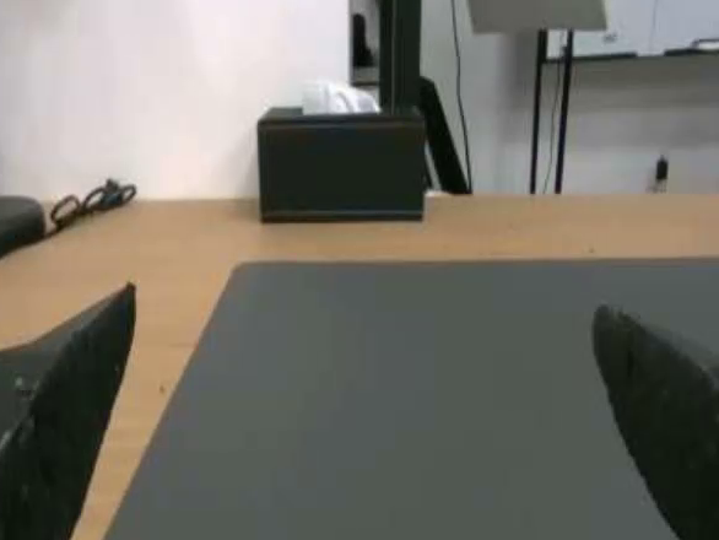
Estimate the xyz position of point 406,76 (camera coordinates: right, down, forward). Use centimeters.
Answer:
(7.1, -22.4, 95.0)

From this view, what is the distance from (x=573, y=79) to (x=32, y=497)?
3293mm

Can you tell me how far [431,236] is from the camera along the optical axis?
0.679 metres

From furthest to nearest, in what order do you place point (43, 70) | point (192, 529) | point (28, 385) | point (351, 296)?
point (43, 70), point (351, 296), point (192, 529), point (28, 385)

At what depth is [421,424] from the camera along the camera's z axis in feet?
1.182

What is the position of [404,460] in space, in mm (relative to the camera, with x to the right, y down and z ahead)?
(25, 79, 330)

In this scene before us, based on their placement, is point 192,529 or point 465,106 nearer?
point 192,529

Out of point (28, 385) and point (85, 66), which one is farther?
point (85, 66)

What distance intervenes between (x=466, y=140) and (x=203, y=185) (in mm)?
2386

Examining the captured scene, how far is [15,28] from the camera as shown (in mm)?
803

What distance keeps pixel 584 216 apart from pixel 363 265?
0.306 m

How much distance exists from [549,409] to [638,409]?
271mm

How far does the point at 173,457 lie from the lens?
33.2 centimetres

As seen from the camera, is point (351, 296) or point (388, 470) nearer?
point (388, 470)

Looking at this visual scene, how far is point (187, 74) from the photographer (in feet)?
2.682

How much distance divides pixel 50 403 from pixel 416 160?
649 mm

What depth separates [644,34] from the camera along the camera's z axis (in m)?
2.855

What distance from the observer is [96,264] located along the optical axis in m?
0.618

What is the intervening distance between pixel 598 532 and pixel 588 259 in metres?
0.349

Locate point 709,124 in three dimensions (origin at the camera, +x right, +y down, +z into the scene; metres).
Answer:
(1.770, -0.547, 3.192)

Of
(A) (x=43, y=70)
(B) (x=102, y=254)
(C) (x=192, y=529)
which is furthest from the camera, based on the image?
(A) (x=43, y=70)

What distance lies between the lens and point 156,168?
84.3cm

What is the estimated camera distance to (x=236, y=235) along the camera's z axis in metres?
0.699
